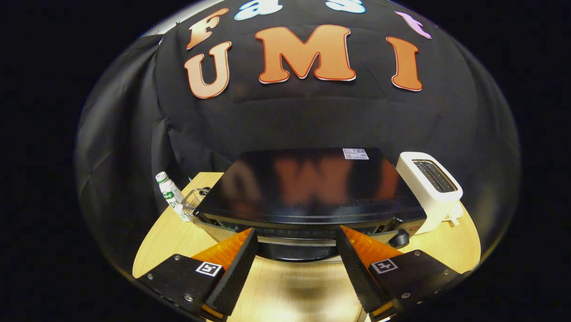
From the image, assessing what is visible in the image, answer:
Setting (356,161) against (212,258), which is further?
(356,161)

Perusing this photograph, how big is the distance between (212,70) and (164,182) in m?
0.554

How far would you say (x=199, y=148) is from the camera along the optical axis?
2.602ft

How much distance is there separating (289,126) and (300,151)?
1.043 ft

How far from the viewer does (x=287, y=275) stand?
226 mm

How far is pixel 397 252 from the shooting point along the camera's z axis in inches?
2.69

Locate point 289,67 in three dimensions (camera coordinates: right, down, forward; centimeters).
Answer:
(0.9, -38.5, 45.8)

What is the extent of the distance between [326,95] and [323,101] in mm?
32

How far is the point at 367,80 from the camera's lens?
1.391 feet

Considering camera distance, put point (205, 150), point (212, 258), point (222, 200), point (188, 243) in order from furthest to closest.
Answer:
point (205, 150)
point (188, 243)
point (222, 200)
point (212, 258)

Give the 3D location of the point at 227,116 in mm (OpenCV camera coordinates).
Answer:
(-263, -229, 636)

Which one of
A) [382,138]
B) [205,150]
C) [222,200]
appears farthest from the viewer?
[205,150]

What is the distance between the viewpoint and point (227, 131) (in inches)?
26.88

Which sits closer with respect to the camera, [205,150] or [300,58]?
[300,58]

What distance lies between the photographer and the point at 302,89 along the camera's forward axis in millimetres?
504

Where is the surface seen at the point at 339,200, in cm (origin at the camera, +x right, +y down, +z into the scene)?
(6.6, 5.5, 17.8)

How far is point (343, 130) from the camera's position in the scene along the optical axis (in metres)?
0.563

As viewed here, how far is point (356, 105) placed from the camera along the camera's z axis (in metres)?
0.492

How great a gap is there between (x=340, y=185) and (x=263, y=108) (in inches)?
19.53

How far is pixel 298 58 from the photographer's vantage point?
0.430 meters

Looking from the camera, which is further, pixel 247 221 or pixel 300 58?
pixel 300 58

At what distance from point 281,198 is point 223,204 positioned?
0.084 metres

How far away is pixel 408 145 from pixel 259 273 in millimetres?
746
